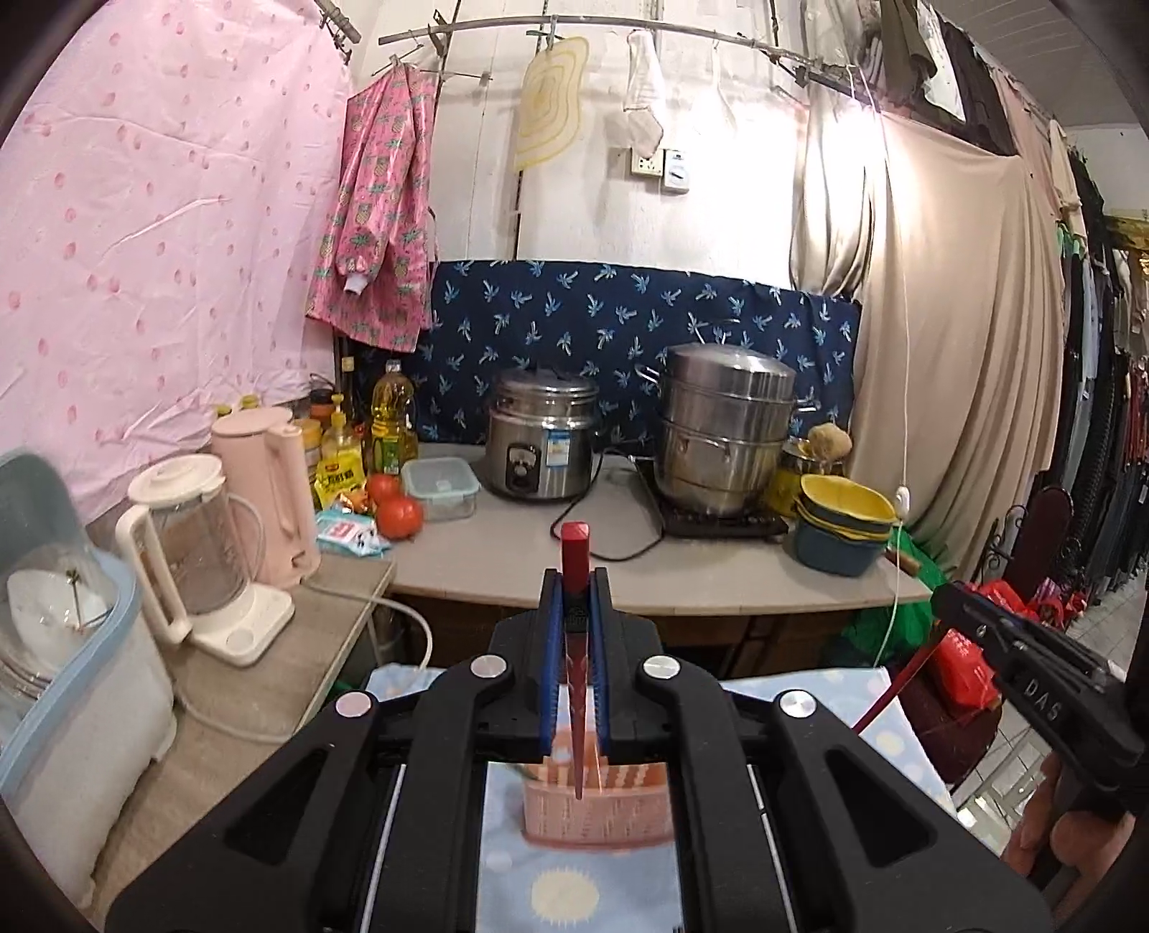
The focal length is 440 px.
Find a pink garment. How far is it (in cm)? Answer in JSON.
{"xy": [377, 254], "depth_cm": 81.6}
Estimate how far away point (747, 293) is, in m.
1.04
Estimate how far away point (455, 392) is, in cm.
117.1
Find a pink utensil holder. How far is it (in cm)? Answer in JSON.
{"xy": [624, 808], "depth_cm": 27.4}
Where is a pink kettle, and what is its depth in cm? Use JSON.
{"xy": [257, 445], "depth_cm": 46.1}
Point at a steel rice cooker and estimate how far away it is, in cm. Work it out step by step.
Location: (544, 413)
Edge pixels: (488, 430), (593, 438)
Span in pixels = √((593 − 488)² + (438 − 430)²) = 105 px
Real span ≈ 22.0 cm
Depth = focal length × real span / span in pixels = 440 × 22.0 / 105 = 92.2 cm
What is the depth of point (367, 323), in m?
0.98
